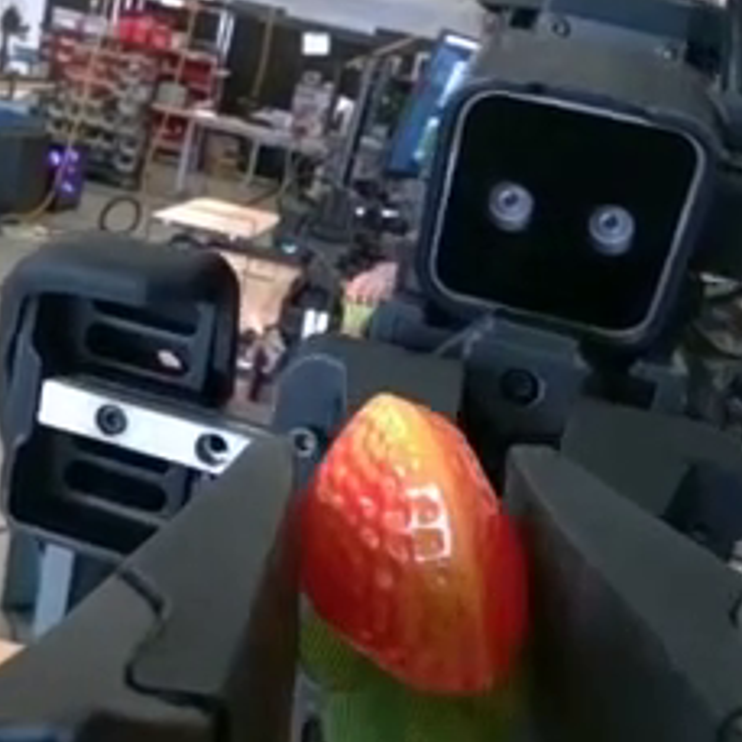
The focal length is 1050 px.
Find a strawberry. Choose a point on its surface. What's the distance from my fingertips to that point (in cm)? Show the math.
Where the fingertips would meet: pixel (404, 512), depth ≈ 11.0 cm
Strawberry: pixel (406, 533), depth ≈ 8.9 cm
Ahead = object depth − fingertip depth = 8.9 − 11.0 = -2.1 cm
Right of the fingertips ≈ -0.2 cm
Down from the fingertips ≈ -0.2 cm
Distance = √(ahead² + right² + down²) = √((-2.1)² + (-0.2)² + (-0.2)²) = 2.1 cm
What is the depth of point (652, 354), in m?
0.195
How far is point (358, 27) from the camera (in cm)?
547.6
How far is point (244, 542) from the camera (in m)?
0.082
